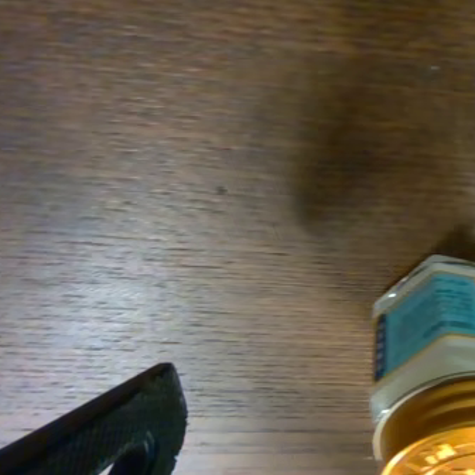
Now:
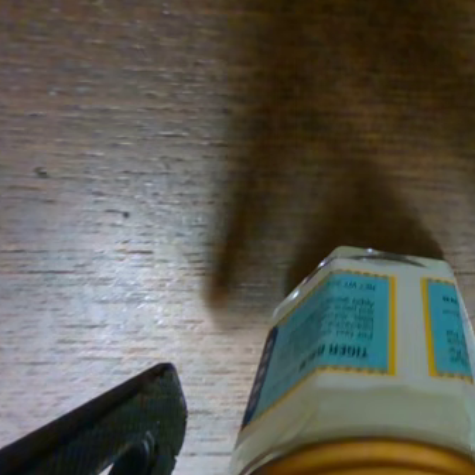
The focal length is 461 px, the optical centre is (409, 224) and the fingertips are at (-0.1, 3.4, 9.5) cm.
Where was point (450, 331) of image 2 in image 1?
out of view
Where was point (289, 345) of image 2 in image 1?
[404, 324]
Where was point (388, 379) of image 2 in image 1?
out of view
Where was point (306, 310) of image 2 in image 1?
[415, 299]
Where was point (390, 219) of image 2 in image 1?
[472, 235]
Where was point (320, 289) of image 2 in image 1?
[425, 284]
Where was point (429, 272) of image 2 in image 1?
out of view
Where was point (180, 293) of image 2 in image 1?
[303, 287]
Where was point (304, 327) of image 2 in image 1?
[418, 310]
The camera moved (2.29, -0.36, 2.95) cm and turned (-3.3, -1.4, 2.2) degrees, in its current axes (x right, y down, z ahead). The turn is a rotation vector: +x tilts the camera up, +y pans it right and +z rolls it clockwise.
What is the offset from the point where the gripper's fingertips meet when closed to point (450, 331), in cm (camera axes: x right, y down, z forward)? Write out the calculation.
Match in image 1: out of view, so can't triangulate
Depth ~ 7.5 cm
Right of the camera = (x - centre x) * depth / focal length = (450 - 409) * 7.5 / 461 = 0.7 cm
Down from the camera = (y - centre y) * depth / focal length = (331 - 224) * 7.5 / 461 = 1.7 cm
From the fingertips = (right, down, depth) - fingertips = (0.7, 1.7, 7.5) - (-0.1, 3.4, 9.5) = (0.8, -1.7, -2.0) cm
Between the fingers? no
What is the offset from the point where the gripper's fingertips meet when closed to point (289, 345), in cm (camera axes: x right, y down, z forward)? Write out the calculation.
Match in image 1: (404, 324)
Lens distortion: small
Without the rotation = (404, 324) rotated by (3.3, 1.4, -2.2) degrees = (419, 296)
Shift in x = 419 - 289 = 130 px
Pixels from centre = 419 - 409 = 10 px
Depth = (focal length * move right - pixels from centre * move ahead) / shift = (461 * 2.29 - 10 * 2.95) / 130 = (1055.69 - 29.5) / 130 = 1026.19 / 130 = 7.9 cm
Right of the camera = (x - centre x) * depth / focal length = (289 - 409) * 7.9 / 461 = -2.1 cm
Down from the camera = (y - centre y) * depth / focal length = (345 - 224) * 7.9 / 461 = 2.1 cm
From the fingertips = (right, down, depth) - fingertips = (-2.1, 2.1, 7.9) - (-0.1, 3.4, 9.5) = (-2.0, -1.3, -1.6) cm
Between the fingers? no
